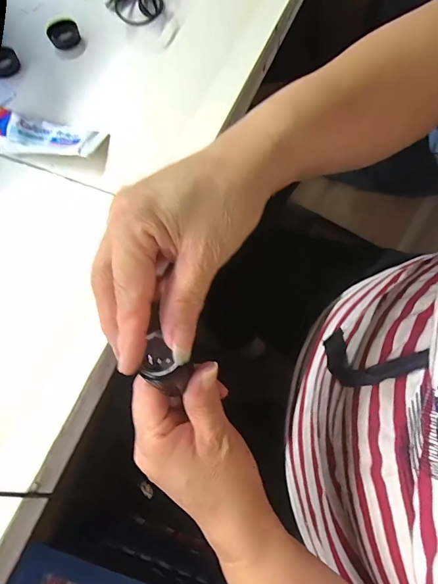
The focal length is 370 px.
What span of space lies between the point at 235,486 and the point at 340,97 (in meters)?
0.23

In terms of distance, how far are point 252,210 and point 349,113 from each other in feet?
0.30

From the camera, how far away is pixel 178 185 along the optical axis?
16.9cm

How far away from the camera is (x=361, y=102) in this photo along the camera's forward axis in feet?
0.70

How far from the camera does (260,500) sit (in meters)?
0.21

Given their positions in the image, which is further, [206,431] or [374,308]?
[374,308]

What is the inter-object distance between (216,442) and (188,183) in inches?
5.55

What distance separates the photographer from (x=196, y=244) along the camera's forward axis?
174mm

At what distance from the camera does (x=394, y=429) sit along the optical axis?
9.75 inches

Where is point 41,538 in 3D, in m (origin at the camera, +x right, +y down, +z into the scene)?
(-0.215, 0.298, 0.442)

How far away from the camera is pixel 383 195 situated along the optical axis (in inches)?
24.31

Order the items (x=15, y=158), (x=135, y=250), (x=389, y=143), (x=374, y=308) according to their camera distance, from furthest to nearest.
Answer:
1. (x=374, y=308)
2. (x=15, y=158)
3. (x=389, y=143)
4. (x=135, y=250)

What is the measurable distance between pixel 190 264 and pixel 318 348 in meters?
0.24

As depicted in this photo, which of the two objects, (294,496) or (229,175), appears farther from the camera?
(294,496)

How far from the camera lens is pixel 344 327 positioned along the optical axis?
365mm

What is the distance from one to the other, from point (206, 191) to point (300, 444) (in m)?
0.28

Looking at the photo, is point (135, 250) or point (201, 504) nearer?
point (135, 250)

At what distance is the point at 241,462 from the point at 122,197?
0.16 metres

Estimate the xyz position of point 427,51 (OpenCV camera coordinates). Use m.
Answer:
(0.134, -0.154, 0.234)

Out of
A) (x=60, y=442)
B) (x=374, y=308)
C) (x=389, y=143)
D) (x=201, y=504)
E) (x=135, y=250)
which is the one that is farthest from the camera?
(x=374, y=308)

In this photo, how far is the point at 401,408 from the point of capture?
0.821ft

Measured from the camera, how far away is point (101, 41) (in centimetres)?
35.0

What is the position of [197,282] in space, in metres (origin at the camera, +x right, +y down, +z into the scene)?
(-0.011, -0.005, 0.180)
